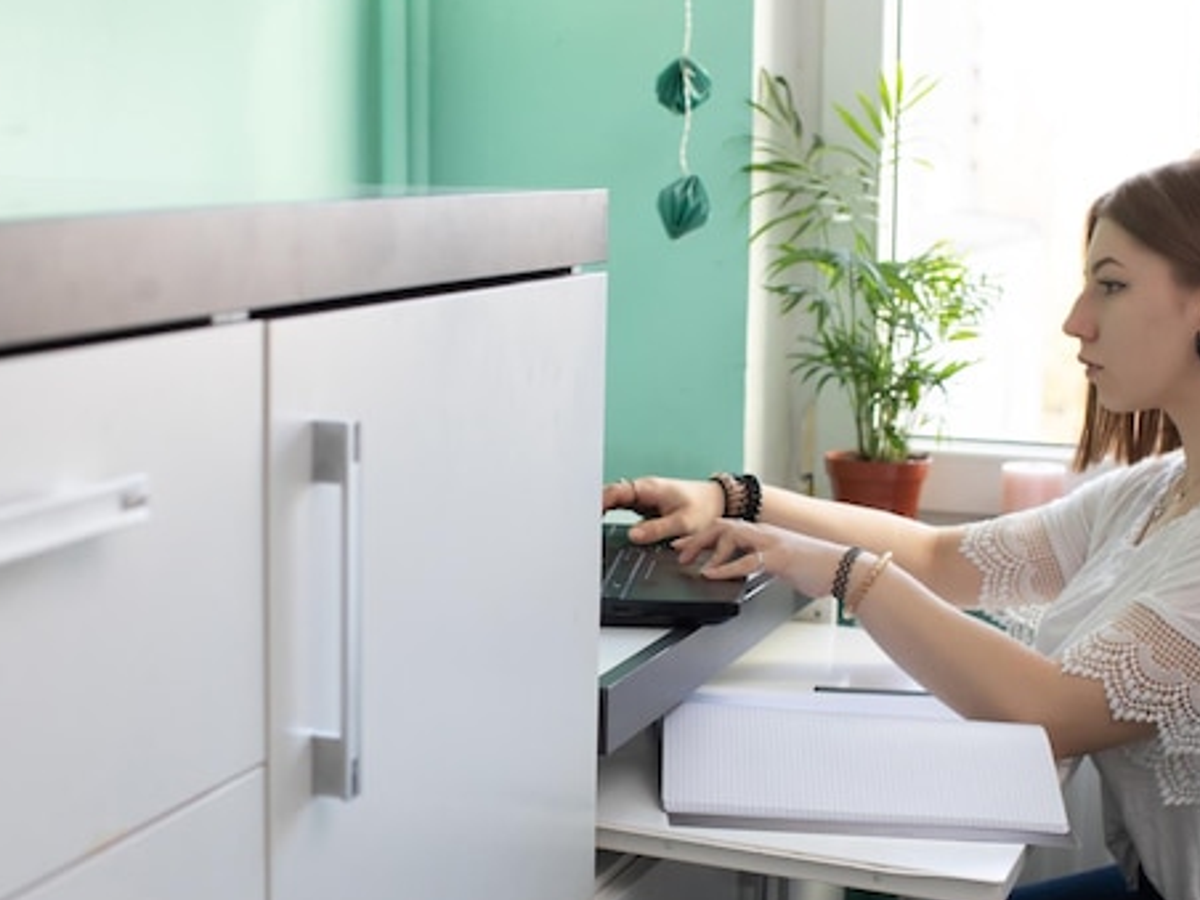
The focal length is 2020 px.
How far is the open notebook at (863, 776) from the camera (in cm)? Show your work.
Endpoints: (660, 753), (1061, 776)
Real size ≈ 32.9 cm
Apparent size = √((1061 − 660)² + (776 − 753)²) = 402 px
Distance from the camera = focal length × real size / apparent size = 2020 × 32.9 / 402 = 165.3 cm
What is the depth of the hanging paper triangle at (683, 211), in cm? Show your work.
Endpoints: (659, 219), (708, 193)
Real size ≈ 6.1 cm
Apparent size = √((708 − 659)² + (219 − 193)²) = 55 px
Distance from the camera = focal length × real size / apparent size = 2020 × 6.1 / 55 = 224.0 cm
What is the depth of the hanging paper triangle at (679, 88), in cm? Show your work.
Endpoints: (660, 105), (703, 68)
Real size ≈ 6.2 cm
Apparent size = √((703 − 660)² + (105 − 68)²) = 57 px
Distance from the camera = focal length × real size / apparent size = 2020 × 6.2 / 57 = 219.7 cm
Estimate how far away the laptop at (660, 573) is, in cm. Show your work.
Endpoints: (601, 575), (768, 579)
Real size ≈ 14.9 cm
Apparent size = √((768 − 601)² + (579 − 575)²) = 167 px
Distance from the camera = focal length × real size / apparent size = 2020 × 14.9 / 167 = 180.2 cm
